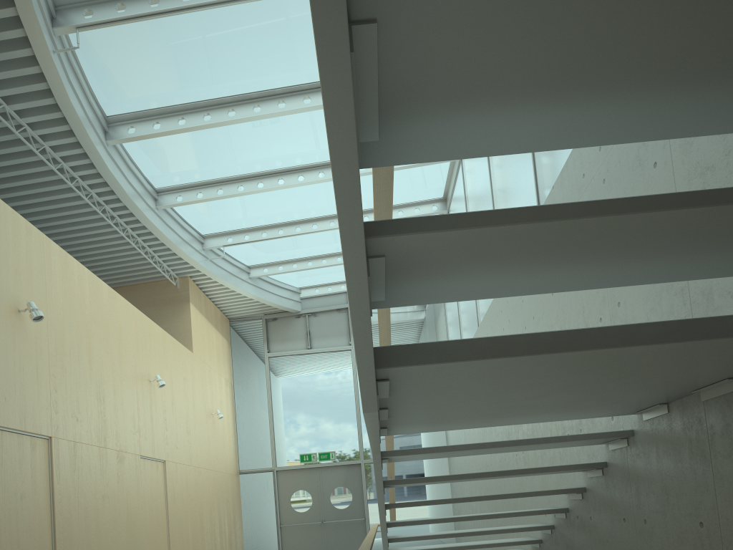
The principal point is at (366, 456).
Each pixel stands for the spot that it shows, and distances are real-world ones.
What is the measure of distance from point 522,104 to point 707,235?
0.62m

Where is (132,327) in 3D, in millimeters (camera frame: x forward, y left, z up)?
(8201, 3161, 1745)

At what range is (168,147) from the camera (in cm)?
790

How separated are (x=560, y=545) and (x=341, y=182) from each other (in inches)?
188

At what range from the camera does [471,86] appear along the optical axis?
1099 mm

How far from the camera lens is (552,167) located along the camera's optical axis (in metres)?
4.79

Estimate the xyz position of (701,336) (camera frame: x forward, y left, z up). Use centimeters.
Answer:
(181, -100, 36)

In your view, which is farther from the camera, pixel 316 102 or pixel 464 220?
pixel 316 102

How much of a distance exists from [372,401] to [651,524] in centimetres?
234

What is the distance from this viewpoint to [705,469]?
9.38 ft

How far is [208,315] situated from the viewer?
1221 centimetres

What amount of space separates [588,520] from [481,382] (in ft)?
9.24

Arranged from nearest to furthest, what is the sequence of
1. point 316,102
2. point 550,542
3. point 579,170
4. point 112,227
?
point 579,170 → point 550,542 → point 316,102 → point 112,227

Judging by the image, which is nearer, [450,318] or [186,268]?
[186,268]

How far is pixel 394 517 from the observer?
313 inches

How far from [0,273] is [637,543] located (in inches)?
219

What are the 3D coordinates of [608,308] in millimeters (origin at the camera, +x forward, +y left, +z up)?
(3836, -1528, 938)

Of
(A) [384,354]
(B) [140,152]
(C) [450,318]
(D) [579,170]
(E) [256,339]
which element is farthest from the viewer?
(E) [256,339]

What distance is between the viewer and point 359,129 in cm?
119

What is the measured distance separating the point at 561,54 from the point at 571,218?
13.6 inches

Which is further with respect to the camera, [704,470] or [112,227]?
[112,227]

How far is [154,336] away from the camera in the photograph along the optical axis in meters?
9.02

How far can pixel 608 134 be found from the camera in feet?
4.22
